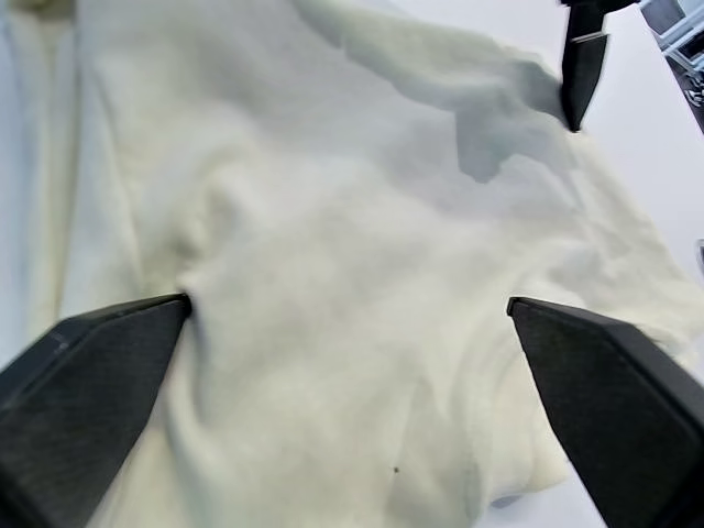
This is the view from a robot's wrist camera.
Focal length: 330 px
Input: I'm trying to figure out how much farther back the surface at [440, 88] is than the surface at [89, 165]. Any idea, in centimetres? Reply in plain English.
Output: Something like 9.5 centimeters.
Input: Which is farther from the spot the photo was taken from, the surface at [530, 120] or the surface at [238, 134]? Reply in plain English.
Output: The surface at [530, 120].
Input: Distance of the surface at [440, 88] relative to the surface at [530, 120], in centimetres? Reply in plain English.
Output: Approximately 7.0 centimeters.
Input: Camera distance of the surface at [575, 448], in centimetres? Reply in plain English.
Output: Somewhere near 7.1 centimeters.
